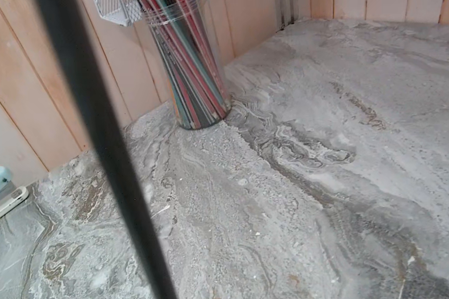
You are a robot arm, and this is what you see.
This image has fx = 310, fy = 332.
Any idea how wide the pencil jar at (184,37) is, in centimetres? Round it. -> roughly 7 centimetres
